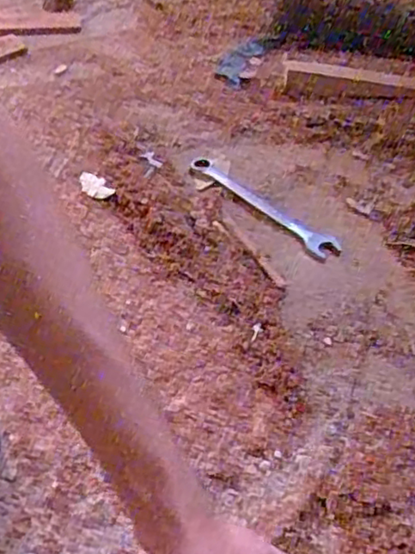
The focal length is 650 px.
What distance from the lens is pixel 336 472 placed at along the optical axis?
0.511 m

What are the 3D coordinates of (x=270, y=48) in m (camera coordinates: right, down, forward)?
(0.085, -0.309, 0.866)

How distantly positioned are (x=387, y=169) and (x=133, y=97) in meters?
0.324

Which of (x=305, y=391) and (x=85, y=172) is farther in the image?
(x=85, y=172)

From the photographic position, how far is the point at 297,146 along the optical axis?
2.500ft

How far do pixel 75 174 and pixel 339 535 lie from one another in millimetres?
455

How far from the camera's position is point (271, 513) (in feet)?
1.626

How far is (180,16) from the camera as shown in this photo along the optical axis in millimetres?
930

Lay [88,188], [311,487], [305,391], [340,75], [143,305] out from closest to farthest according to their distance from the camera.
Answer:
1. [311,487]
2. [305,391]
3. [143,305]
4. [88,188]
5. [340,75]

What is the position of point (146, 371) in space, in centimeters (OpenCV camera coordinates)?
(-5.4, 8.3, 57.2)

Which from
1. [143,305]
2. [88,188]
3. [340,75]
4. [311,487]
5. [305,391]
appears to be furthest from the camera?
[340,75]

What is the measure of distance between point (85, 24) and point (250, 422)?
24.36 inches

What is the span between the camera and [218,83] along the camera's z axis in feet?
2.724

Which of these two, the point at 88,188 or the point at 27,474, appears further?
the point at 88,188

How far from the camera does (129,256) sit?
2.139ft

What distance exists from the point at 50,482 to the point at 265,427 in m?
0.176

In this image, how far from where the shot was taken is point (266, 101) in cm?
78.8

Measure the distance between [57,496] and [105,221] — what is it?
29.2 centimetres

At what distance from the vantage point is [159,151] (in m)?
0.751

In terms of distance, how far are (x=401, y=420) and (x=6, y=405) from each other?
1.089ft

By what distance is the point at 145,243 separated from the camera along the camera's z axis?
0.659 metres

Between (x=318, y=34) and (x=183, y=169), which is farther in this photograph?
(x=318, y=34)

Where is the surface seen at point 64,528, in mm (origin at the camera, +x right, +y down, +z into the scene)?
(-105, 186, 483)
